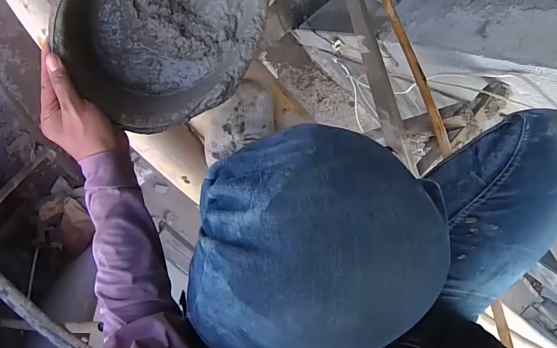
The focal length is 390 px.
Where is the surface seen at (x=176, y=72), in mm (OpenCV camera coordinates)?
(-130, -116, 451)

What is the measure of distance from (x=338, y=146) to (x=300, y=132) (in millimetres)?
24

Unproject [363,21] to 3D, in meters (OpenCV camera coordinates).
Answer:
(0.216, -0.404, 0.945)

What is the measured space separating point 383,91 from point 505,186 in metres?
0.556

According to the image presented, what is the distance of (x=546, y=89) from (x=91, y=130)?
0.832m

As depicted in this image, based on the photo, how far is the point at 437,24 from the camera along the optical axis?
1.133 metres

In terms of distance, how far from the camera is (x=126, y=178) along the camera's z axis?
1.260 ft

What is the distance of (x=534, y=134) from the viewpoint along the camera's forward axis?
0.370 m

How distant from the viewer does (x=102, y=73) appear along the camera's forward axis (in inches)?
16.82

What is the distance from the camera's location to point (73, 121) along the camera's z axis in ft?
1.132

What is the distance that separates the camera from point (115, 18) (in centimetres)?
42.2

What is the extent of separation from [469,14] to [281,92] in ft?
2.629

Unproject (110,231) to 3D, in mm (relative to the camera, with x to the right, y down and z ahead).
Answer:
(-179, 66, 373)

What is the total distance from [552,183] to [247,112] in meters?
0.430

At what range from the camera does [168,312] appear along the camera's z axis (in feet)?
1.296

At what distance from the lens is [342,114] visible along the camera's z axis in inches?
137.31

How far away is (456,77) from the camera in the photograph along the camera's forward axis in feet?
3.448
